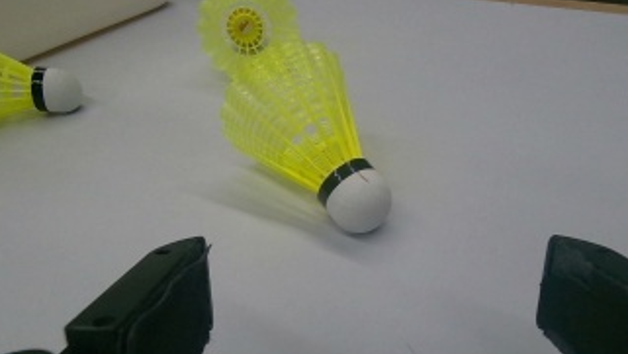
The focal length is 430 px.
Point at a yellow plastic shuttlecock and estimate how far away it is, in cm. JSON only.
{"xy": [288, 114], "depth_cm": 17.4}
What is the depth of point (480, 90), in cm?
26.6
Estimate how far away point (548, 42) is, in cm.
31.6
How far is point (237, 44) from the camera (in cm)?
28.2
